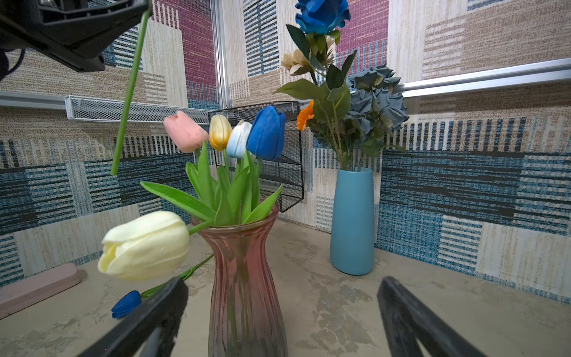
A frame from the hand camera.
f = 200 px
The pink tulip @ (x=187, y=130) is the destination. Which way should the tall blue vase be pushed: left or right?
A. right
B. left
=> B. left
Going by the photo, to move the yellow tulip @ (x=221, y=128) to where the tall blue vase is, would you go right or left?
A. left
B. right
=> B. right
Toward the pink tulip @ (x=187, y=130): does the tall blue vase go closer to the camera or farther from the camera?
A. farther
B. closer
=> B. closer
Horizontally, is the gripper to the left or right of the blue tulip @ (x=266, y=139) in the frame?
A. right
B. left
=> A. right
If the robot picked up the blue tulip @ (x=266, y=139) and carried it to the yellow tulip @ (x=221, y=128), would that object end up farther from the camera or closer to it than where it started?
A. farther
B. closer
=> A. farther
